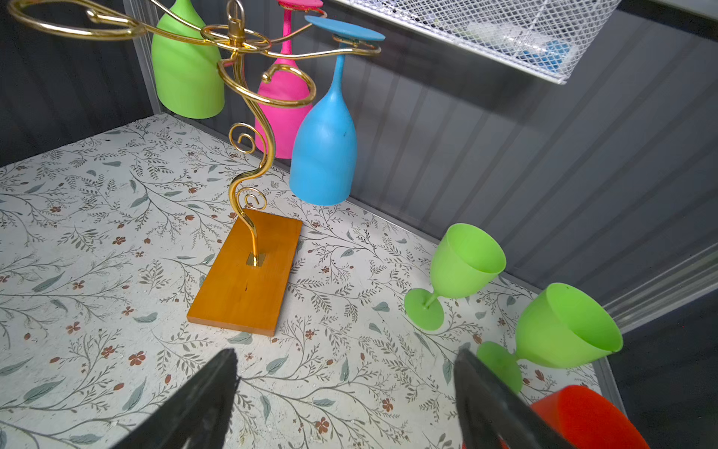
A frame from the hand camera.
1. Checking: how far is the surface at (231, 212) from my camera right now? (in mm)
It's about 506 mm away.
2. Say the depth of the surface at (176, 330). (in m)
The depth is 0.345 m.
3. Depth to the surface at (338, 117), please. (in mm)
Looks like 264 mm.
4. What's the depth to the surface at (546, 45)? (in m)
About 0.283 m.
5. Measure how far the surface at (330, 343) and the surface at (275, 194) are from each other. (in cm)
I'd say 33.1 cm.
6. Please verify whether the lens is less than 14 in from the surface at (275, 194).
no
